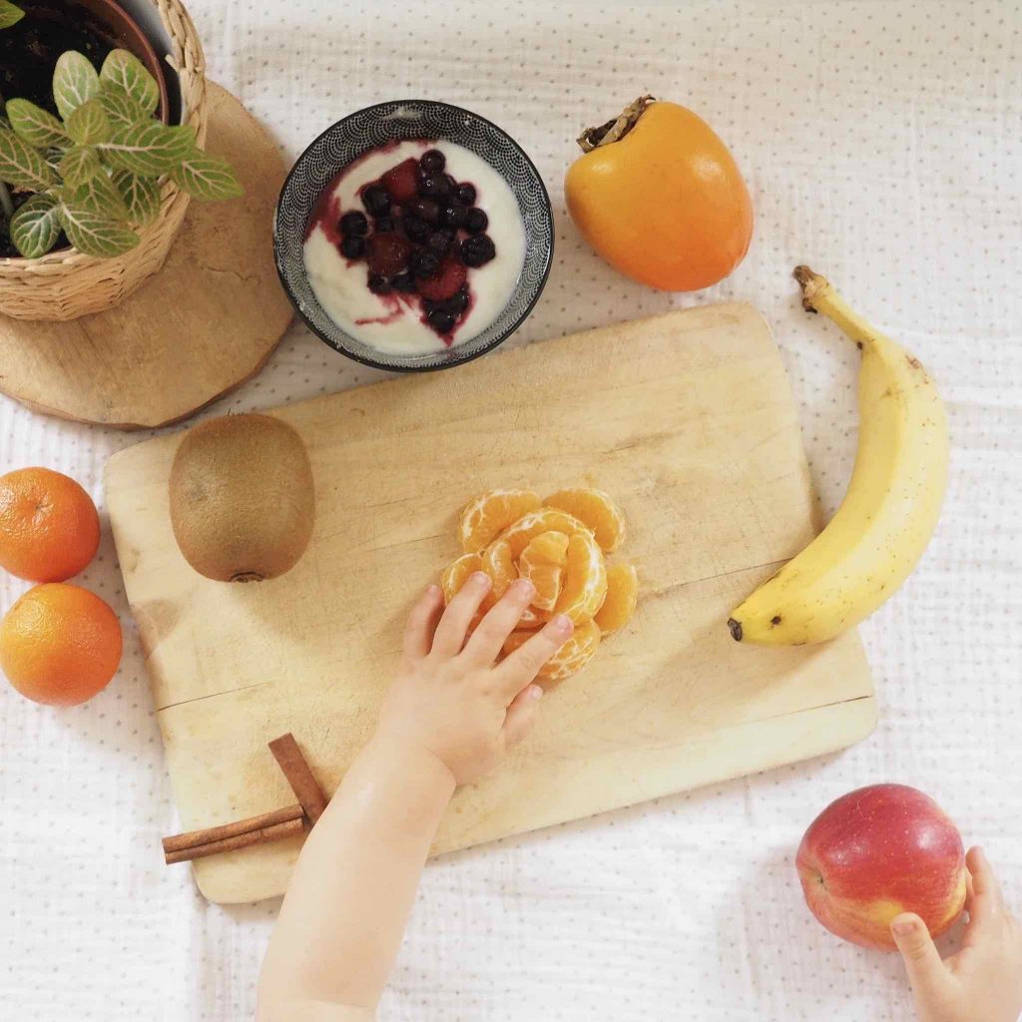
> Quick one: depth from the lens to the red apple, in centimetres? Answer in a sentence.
I'd estimate 69.4 cm.
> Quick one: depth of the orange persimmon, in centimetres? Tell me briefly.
69.5 cm or so.
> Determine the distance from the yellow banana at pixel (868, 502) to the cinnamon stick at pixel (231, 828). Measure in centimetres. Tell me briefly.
Roughly 31.8 cm in a straight line.
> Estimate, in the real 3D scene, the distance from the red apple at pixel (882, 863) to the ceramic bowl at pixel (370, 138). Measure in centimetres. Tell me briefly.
Close to 38.4 cm.
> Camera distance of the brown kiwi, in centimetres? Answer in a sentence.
It's 66.4 cm away.
